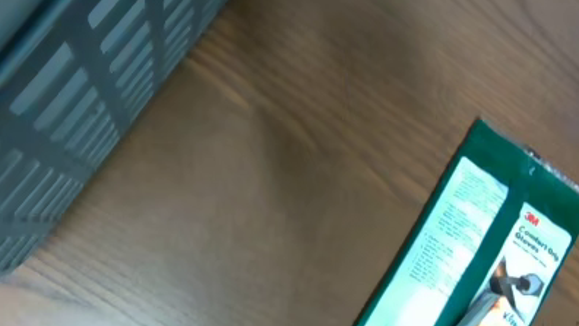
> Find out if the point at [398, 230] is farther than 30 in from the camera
Nope.
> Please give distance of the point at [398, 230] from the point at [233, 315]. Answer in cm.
14.8 cm.
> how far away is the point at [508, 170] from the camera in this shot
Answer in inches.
16.0 in.
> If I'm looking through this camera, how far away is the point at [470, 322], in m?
0.349 m.
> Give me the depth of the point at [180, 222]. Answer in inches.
14.2 in.
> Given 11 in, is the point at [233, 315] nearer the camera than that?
Nope.
